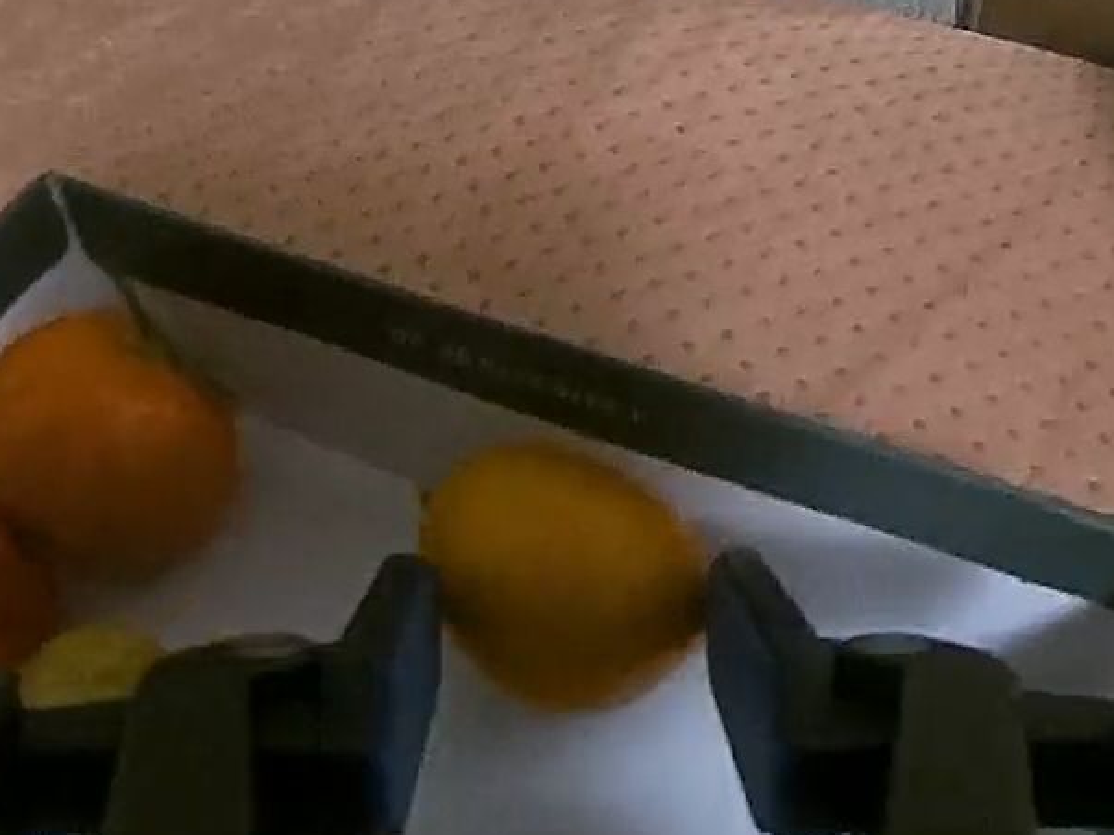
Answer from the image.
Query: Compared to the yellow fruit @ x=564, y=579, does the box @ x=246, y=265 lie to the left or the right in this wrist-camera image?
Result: left
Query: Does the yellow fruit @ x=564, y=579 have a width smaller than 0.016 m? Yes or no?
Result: no
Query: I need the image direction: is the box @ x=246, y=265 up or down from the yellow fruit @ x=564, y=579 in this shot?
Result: up
